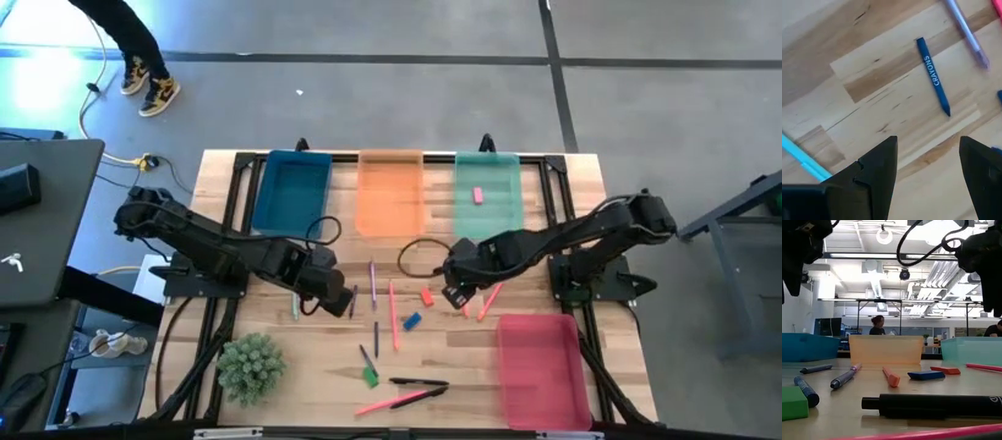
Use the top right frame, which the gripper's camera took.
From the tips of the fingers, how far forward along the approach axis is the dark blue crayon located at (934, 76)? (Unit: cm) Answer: Approx. 11.2 centimeters.
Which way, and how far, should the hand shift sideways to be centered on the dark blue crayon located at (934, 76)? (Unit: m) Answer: Right by 0.011 meters.
